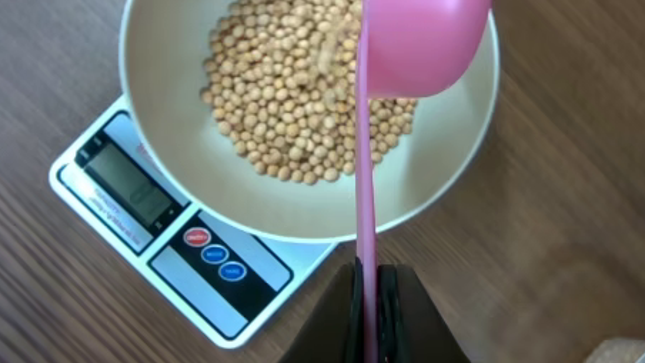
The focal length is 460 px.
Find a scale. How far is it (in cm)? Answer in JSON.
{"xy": [227, 273], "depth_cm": 26.8}
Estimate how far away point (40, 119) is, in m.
0.279
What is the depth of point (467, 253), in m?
0.308
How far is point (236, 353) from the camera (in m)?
0.280
